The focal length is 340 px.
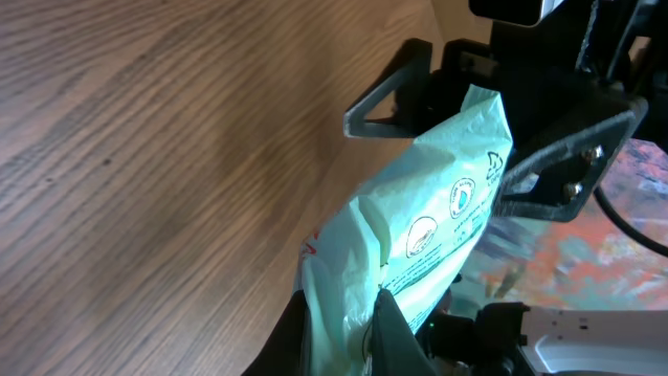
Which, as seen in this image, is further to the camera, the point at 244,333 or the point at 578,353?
the point at 578,353

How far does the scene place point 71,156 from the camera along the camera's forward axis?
0.693ft

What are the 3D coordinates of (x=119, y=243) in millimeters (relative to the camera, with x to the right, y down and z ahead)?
(-145, 37, 228)

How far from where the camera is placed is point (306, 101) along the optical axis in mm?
386

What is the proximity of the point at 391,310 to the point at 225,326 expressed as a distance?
0.251 meters

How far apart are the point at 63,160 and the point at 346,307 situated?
21.7 cm

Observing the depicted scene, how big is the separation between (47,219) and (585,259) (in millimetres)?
1212

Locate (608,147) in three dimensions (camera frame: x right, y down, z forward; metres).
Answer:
(0.124, -0.018, 0.151)

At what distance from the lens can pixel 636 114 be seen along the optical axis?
144 mm

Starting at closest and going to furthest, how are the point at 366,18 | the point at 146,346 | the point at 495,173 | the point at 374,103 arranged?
the point at 495,173
the point at 374,103
the point at 146,346
the point at 366,18

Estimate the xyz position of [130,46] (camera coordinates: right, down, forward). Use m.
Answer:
(-0.147, -0.102, 0.243)

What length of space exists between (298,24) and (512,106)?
11.05 inches

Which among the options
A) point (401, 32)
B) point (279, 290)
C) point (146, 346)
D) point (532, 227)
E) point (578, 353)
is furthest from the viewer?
point (532, 227)

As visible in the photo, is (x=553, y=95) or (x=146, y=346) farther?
(x=146, y=346)

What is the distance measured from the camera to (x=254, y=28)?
335 millimetres

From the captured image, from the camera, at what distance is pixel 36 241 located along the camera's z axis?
19.5cm

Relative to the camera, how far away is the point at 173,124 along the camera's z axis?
0.264 m

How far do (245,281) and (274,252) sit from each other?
0.134 ft

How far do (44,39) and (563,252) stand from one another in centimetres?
121.0

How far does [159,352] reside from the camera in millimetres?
242

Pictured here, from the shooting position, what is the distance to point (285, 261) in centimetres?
34.3

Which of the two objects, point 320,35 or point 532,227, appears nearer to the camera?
point 320,35

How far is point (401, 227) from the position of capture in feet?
0.301
